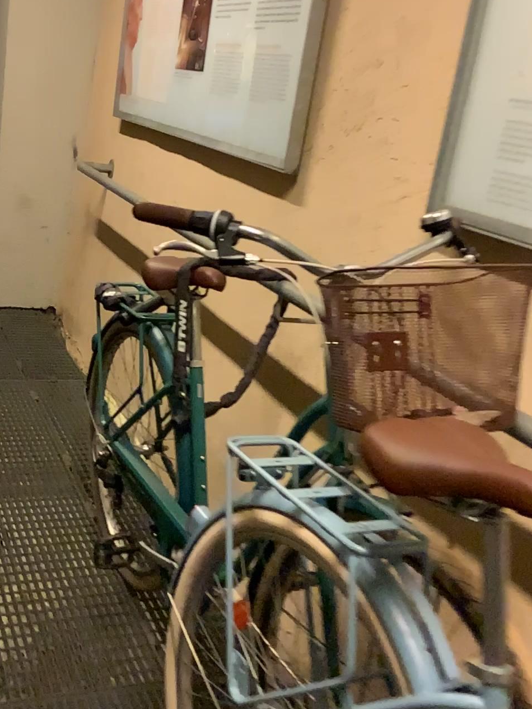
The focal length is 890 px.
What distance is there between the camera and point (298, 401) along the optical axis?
2.32 m

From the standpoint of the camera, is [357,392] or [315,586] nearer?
[357,392]

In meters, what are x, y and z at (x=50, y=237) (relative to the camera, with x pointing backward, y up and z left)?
(-4.63, 0.62, 1.14)

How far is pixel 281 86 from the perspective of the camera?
7.98 feet

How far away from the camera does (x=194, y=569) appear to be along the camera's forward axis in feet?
5.42

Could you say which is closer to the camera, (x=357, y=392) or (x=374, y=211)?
(x=357, y=392)

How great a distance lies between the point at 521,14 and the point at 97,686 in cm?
160

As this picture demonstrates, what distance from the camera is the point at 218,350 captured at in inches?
104

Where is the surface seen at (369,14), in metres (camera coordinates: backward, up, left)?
(-2.10, 0.81, -0.25)

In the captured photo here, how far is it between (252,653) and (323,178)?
1.23m

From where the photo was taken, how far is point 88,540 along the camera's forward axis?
2552mm

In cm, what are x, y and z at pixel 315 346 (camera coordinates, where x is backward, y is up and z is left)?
(-231, 2, -13)

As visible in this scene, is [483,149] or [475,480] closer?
[475,480]

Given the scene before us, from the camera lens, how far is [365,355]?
123 cm

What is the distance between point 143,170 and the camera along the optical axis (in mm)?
3672

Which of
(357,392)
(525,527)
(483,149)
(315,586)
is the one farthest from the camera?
(483,149)

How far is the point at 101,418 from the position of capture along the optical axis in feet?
7.46

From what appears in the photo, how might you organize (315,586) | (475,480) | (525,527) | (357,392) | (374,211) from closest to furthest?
1. (475,480)
2. (357,392)
3. (525,527)
4. (315,586)
5. (374,211)

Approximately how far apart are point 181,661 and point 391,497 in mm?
491

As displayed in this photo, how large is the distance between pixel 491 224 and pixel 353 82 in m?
0.70

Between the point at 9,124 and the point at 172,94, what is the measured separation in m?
1.55

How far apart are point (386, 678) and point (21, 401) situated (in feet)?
8.13

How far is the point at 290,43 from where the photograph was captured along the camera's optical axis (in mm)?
2389
